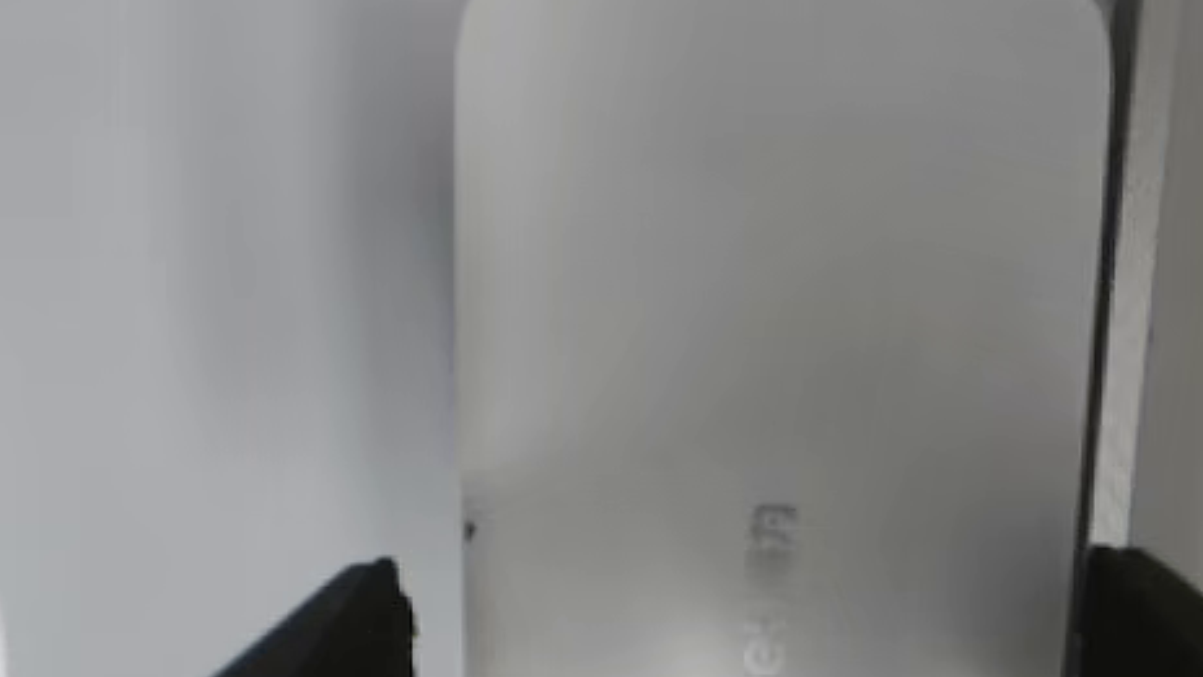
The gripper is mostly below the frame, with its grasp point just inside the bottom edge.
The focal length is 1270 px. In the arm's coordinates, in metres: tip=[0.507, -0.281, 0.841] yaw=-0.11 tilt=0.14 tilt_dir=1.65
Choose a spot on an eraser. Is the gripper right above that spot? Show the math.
Eraser: pixel (771, 320)
Going straight down, the gripper lands at: (738, 589)
Offset right in the picture ≈ 0.003 m
Offset up in the picture ≈ 0.027 m
Picture right, in the arm's axes = (cos(yaw), sin(yaw)) = (cos(-0.11), sin(-0.11)) = (0.994, -0.110)
Picture up, in the arm's axes = (-sin(yaw), cos(yaw)) = (0.110, 0.994)
Move = offset right × picture right + offset up × picture up = 0.003 × (0.994, -0.110) + 0.027 × (0.110, 0.994) = (0.006, 0.027) m
New position = tip + move = (0.507, -0.281) + (0.006, 0.027) = (0.513, -0.254) m
Distance to move = √(0.006² + 0.027²) = 0.028 m
Lined up (within 0.02 m)? 0.028 ≥ 0.02, so no
